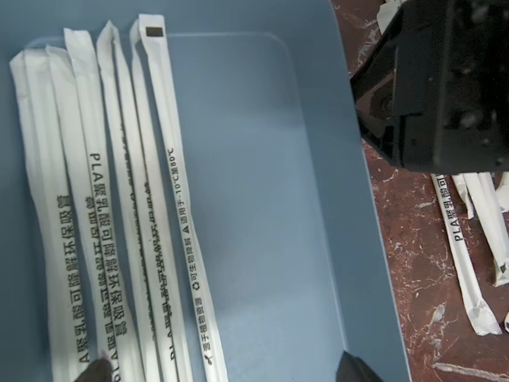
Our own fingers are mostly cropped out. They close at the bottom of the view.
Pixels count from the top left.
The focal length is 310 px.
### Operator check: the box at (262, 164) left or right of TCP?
right

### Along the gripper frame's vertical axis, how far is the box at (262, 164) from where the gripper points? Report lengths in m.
0.019 metres up

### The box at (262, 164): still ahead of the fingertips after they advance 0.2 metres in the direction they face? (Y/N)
N

